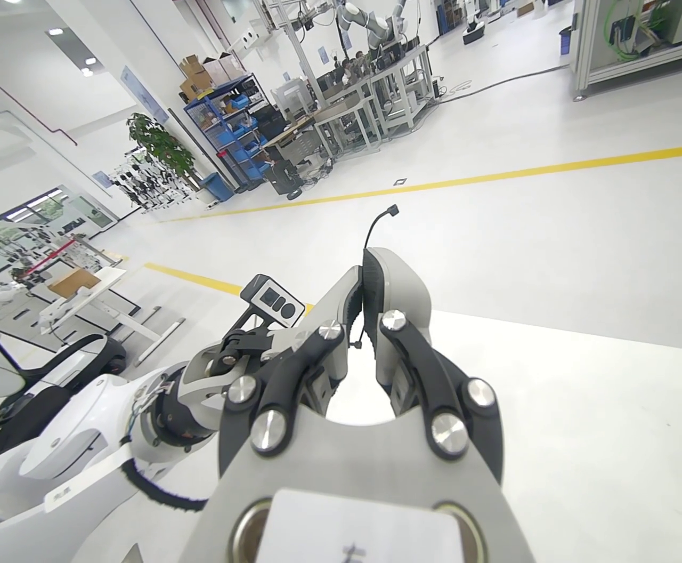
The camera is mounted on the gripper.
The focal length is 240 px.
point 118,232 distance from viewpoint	547 centimeters
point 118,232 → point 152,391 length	763 centimeters
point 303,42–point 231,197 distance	308 centimeters
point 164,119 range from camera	418 centimeters
